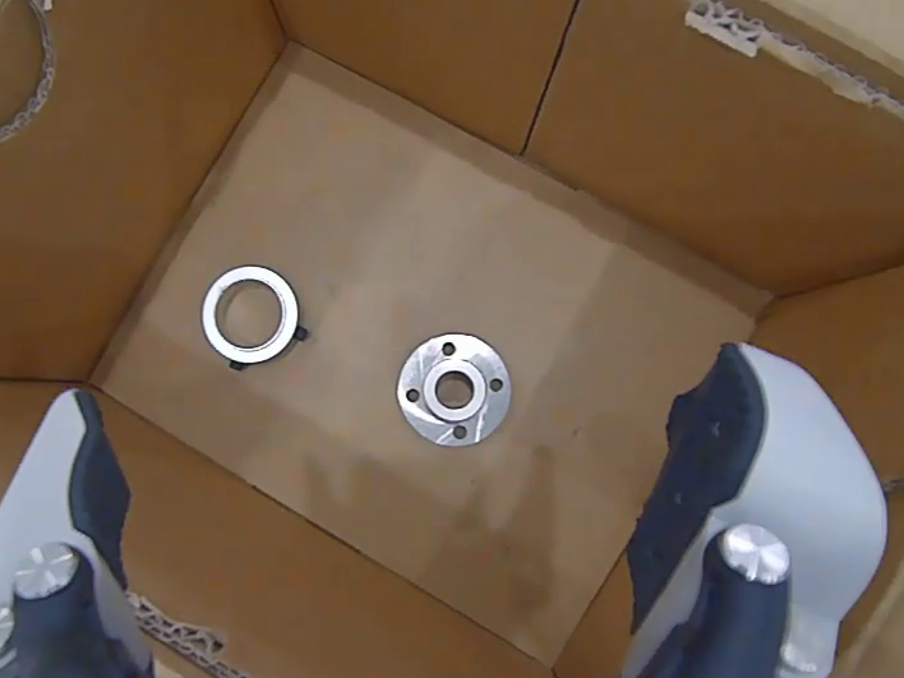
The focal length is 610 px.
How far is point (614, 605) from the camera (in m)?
0.283
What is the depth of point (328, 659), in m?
0.197
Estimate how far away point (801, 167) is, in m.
0.204
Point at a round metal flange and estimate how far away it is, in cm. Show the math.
Pixel: (453, 392)
Edge pixels: (428, 338), (480, 442)
Apparent size = sqrt((480 - 428)^2 + (442 - 338)^2) = 116 px
Physical size: about 5.9 cm
Depth = focal length * physical size / apparent size = 610 * 5.9 / 116 = 31.0 cm
